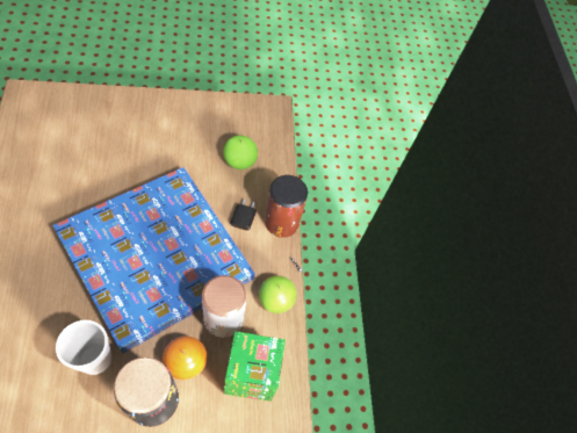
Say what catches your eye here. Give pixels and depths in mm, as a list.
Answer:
- box (254, 366): 735 mm
- jar (146, 391): 690 mm
- can (286, 206): 869 mm

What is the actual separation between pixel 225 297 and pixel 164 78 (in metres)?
1.646

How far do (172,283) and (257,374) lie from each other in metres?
0.238

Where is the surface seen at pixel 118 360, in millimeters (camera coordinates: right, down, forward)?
(-269, 229, 837)

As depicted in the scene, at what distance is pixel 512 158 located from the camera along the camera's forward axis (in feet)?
2.812

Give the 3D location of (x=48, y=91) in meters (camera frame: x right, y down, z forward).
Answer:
(-0.482, -0.252, 1.071)

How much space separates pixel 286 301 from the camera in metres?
0.861

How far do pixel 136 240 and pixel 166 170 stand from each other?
17.2 cm

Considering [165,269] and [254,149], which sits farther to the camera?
[254,149]

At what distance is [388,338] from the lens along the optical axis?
1.503 m

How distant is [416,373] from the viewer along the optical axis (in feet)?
4.192

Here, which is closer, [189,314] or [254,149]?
[189,314]

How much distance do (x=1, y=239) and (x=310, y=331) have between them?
1.074m

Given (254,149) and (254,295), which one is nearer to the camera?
(254,295)

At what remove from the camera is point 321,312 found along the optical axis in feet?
5.875

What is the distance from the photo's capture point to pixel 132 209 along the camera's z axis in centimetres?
93.7

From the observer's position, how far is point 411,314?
4.323ft

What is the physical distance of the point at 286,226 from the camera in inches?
36.67
